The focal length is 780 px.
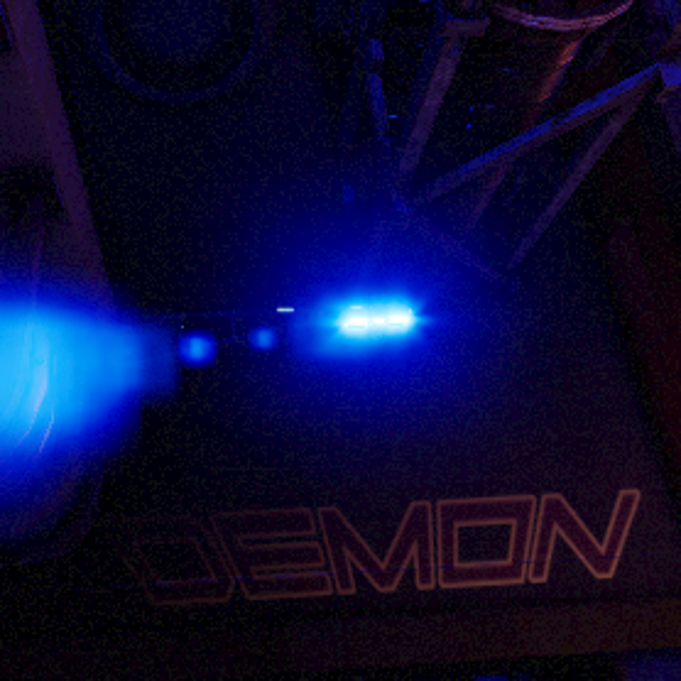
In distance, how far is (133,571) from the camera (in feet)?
27.9

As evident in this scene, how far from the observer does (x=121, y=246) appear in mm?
10476

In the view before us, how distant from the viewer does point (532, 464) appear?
9866 millimetres

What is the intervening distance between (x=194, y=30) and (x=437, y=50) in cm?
473

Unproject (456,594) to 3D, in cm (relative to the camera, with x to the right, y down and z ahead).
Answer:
(123, 282, 899)

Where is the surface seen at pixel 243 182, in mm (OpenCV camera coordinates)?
(-1462, -2296, 11272)

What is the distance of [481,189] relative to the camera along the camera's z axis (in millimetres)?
9190

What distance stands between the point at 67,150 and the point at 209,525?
5.01 meters

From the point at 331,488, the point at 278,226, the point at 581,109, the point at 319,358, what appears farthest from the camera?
the point at 278,226

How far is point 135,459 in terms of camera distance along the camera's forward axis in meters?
9.11

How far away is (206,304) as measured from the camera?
33.6ft

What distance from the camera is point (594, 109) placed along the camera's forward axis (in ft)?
24.6

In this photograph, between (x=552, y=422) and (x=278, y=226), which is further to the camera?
(x=278, y=226)

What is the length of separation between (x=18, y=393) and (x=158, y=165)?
743 cm

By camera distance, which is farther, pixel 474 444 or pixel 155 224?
pixel 155 224

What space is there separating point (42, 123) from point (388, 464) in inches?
248

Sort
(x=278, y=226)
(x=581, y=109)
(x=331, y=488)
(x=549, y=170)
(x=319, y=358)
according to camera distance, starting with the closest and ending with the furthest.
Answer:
(x=581, y=109) < (x=331, y=488) < (x=319, y=358) < (x=278, y=226) < (x=549, y=170)

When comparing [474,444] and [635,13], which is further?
[474,444]

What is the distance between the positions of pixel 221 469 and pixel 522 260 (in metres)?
5.13

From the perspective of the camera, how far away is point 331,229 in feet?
36.4

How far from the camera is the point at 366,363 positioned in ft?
33.4

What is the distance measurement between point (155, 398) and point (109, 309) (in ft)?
7.50

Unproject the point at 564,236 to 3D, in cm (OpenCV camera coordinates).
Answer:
(306, -147, 1159)
